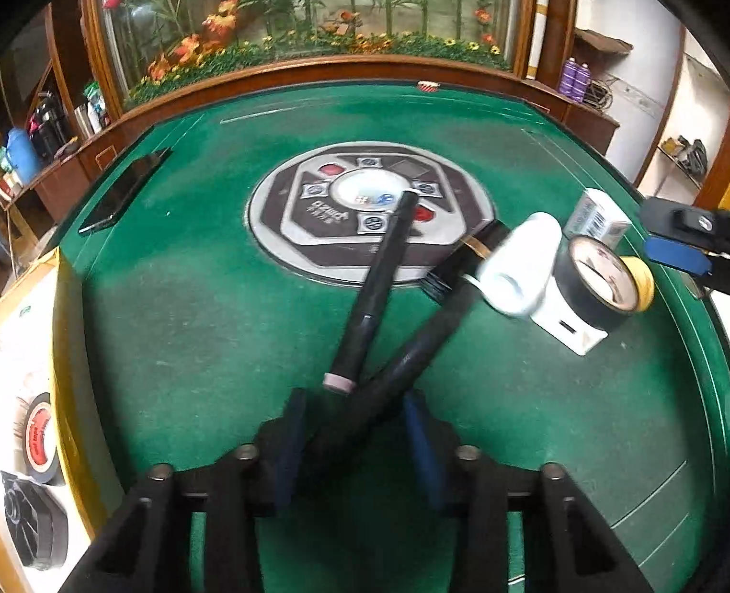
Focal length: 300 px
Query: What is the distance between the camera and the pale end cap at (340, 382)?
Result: about 12 cm
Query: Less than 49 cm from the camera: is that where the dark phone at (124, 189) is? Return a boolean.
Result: true
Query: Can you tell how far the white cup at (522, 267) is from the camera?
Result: about 13 cm
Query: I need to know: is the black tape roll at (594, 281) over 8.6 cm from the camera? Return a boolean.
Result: true
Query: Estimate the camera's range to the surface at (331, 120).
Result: about 32 cm
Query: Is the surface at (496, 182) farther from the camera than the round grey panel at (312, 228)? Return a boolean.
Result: true
